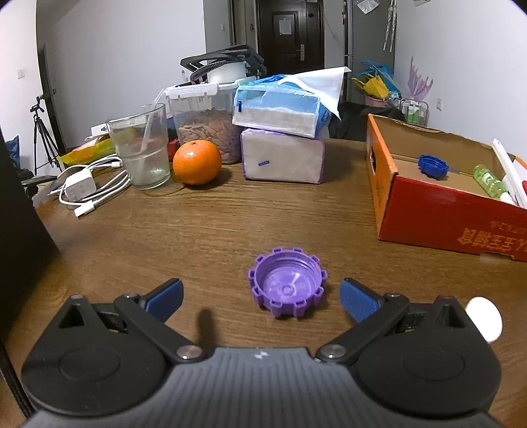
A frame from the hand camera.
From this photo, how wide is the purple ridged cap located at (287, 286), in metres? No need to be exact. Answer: About 0.05 m
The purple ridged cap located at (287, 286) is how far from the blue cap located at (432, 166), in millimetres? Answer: About 309 mm
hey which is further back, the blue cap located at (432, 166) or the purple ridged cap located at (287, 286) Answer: The blue cap
